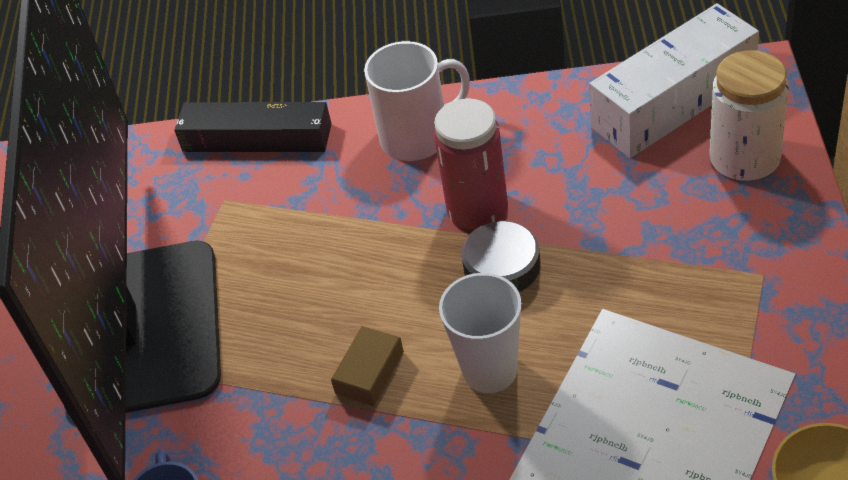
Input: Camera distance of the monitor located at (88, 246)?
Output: 4.3 ft
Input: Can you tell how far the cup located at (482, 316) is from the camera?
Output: 4.6 ft
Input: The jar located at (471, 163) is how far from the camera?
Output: 4.8 ft
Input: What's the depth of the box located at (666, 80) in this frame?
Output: 5.1 ft
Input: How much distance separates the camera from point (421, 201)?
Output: 5.2 ft
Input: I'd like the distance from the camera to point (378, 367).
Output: 4.6 ft
